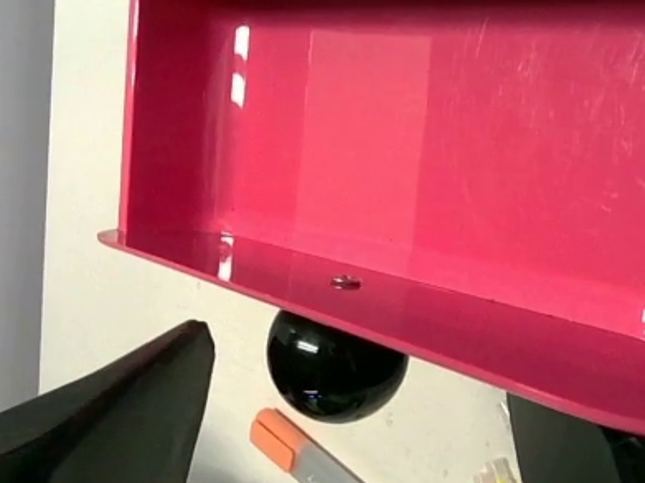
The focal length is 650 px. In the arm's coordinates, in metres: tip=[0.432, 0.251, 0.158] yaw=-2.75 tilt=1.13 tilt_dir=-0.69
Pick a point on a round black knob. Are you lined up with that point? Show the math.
Round black knob: pixel (335, 363)
Spot straight below the gripper: (357, 338)
Gap right in the picture: about 0.010 m (measured in the arm's xy plane; from this camera angle, the point appears left of the landing spot)
Gap up in the picture: about -0.004 m
Picture right, in the arm's axes = (cos(yaw), sin(yaw)) = (cos(-2.75), sin(-2.75)) = (-0.924, -0.382)
Picture up, in the arm's axes = (-sin(yaw), cos(yaw)) = (0.382, -0.924)
Move = gap right * picture right + gap up * picture up = 0.010 * (-0.924, -0.382) + (-0.004) * (0.382, -0.924) = (-0.011, 0.000) m
Goal = tip + move = (0.432, 0.251) + (-0.011, 0.000) = (0.421, 0.251) m
Length of the move = sqrt((-0.011)^2 + 0.000^2) = 0.011 m
Lined up (within 0.02 m)? 0.011 < 0.02, so yes
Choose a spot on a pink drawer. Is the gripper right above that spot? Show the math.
Pink drawer: pixel (485, 76)
Spot straight below the gripper: (357, 338)
Gap right in the picture: about 0.031 m
Gap up in the picture: about 0.056 m
Picture right, in the arm's axes = (cos(yaw), sin(yaw)) = (cos(-2.75), sin(-2.75)) = (-0.924, -0.382)
Picture up, in the arm's axes = (-sin(yaw), cos(yaw)) = (0.382, -0.924)
Move = gap right * picture right + gap up * picture up = 0.031 * (-0.924, -0.382) + 0.056 * (0.382, -0.924) = (-0.007, -0.064) m
Goal = tip + move = (0.432, 0.251) + (-0.007, -0.064) = (0.425, 0.187) m
Length of the move = sqrt((-0.007)^2 + (-0.064)^2) = 0.064 m
Lined up (within 0.02 m)? 0.064 >= 0.02, so no
